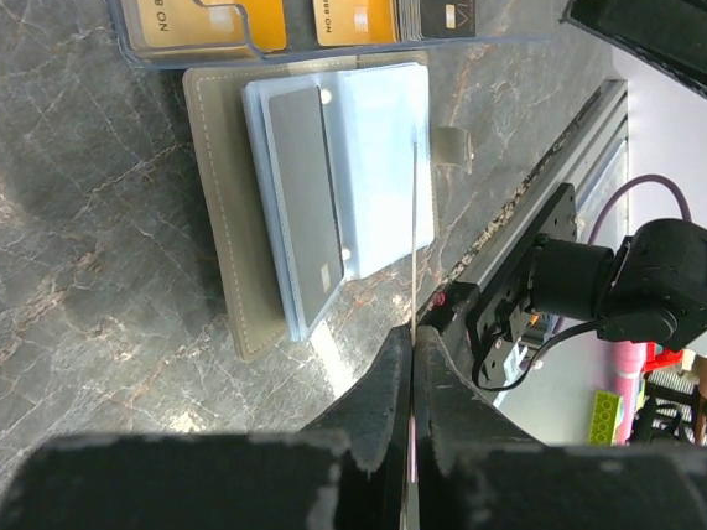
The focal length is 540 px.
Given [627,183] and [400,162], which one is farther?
[627,183]

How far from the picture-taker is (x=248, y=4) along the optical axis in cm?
19.6

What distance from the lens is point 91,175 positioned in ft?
0.577

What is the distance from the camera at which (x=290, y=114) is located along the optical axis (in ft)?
0.641

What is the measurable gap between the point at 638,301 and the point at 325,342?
22.1cm

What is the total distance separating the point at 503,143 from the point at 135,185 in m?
0.273

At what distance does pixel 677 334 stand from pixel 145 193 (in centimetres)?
33.6

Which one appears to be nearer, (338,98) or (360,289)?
(338,98)

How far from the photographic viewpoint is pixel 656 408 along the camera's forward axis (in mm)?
3338

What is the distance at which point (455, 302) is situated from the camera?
14.61 inches

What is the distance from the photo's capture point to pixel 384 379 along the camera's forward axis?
10.6 cm

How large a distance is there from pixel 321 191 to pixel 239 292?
55mm

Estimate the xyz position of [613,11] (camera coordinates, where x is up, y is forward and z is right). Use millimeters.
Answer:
(88, 176, 90)

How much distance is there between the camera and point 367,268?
10.41 inches

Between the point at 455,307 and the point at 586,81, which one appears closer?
the point at 455,307

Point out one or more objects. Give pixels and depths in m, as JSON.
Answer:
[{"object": "grey card", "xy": [302, 209], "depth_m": 0.208}]

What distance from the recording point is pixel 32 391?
174mm

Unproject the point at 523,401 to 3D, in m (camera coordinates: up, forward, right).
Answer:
(-0.130, 0.491, 0.161)
